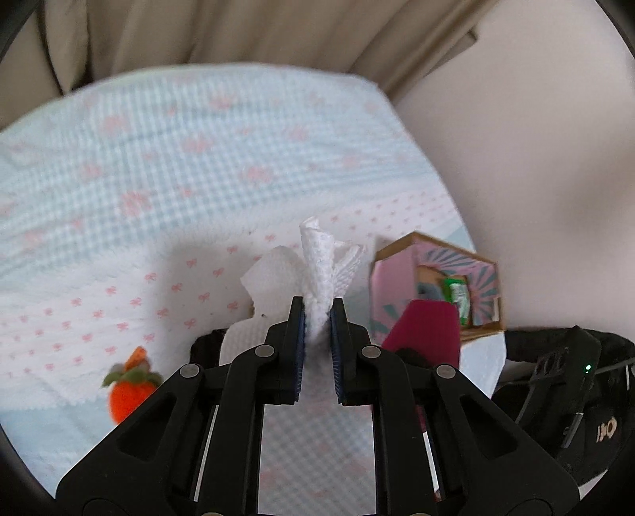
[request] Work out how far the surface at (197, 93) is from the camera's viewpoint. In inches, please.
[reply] Estimated at 13.8in.
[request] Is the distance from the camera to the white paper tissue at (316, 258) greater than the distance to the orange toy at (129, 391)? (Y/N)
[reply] N.
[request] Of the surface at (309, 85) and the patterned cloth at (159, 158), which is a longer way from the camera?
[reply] The farther one is the surface at (309, 85).
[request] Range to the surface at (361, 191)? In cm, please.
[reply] Its depth is about 50.5cm.
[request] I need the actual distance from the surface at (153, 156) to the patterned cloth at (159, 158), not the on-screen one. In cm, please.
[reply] Looks like 1.3cm.
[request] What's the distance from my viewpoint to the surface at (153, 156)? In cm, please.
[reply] Estimated at 30.9cm.
